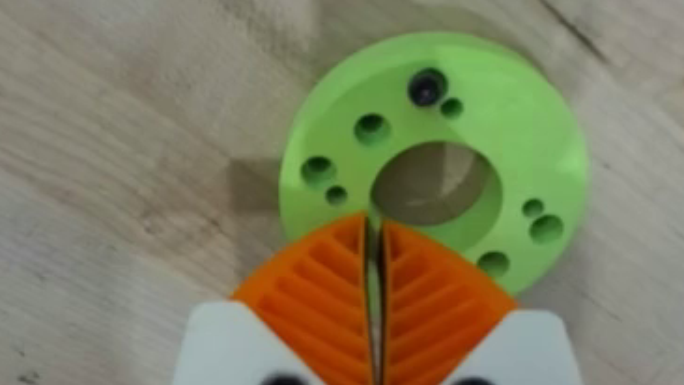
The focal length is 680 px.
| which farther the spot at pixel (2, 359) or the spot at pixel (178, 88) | the spot at pixel (2, 359) |
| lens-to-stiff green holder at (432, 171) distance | 212 mm |
